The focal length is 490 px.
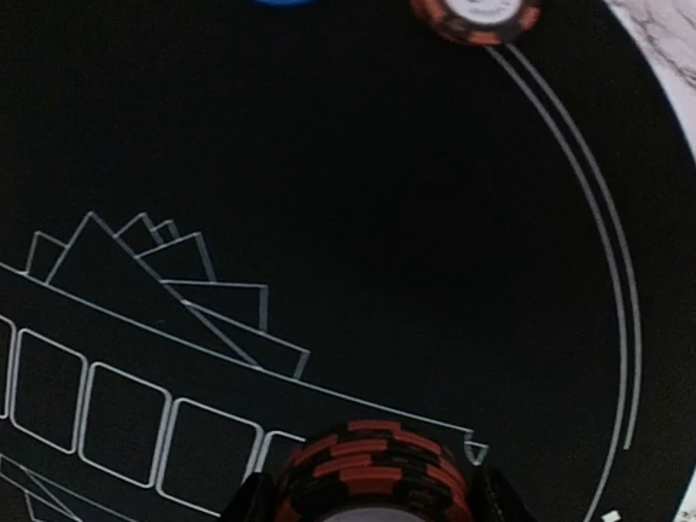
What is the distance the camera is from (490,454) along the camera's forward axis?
16.8 cm

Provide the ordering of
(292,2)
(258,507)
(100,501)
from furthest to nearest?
1. (100,501)
2. (292,2)
3. (258,507)

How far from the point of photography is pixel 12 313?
6.41 inches

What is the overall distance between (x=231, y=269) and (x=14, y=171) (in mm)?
96

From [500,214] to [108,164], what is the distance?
13.6cm

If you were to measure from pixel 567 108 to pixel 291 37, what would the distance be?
0.10m

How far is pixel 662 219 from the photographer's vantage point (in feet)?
0.52

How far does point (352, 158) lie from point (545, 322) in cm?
8.8

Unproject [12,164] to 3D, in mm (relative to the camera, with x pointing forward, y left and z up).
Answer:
(157, 130, 36)

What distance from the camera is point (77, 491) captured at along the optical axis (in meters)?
0.17

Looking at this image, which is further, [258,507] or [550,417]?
[550,417]

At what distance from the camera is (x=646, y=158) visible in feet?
0.51

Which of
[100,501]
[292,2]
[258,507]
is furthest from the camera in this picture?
[100,501]

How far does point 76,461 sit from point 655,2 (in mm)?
301

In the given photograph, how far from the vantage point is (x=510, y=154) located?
0.16 metres

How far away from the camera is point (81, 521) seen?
17.3 cm

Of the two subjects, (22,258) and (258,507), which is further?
(22,258)

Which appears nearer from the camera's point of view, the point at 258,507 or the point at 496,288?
the point at 258,507

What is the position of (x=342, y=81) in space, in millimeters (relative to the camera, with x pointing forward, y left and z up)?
(154, 2, 59)

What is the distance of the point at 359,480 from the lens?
77 millimetres

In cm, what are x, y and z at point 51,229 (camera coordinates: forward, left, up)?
(15.9, 11.0, 1.1)

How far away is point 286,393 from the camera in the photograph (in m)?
0.17

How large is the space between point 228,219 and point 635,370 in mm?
161
